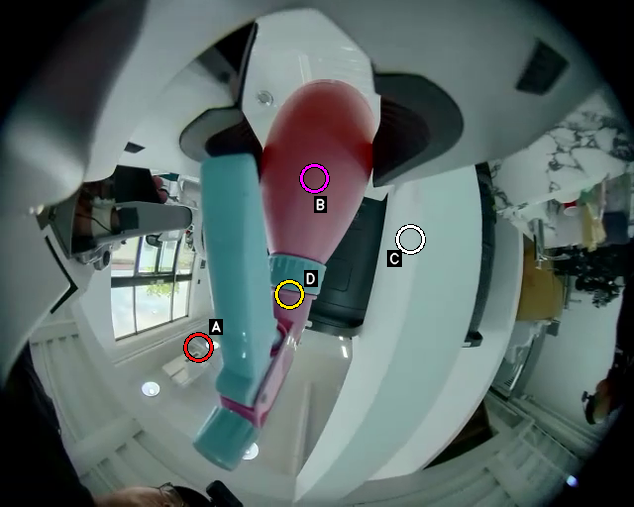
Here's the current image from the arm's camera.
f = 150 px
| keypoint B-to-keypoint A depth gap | 4386 mm. |
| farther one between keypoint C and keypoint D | Keypoint C. |
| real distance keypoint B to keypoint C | 338 mm. |
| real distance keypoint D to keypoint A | 7365 mm. |
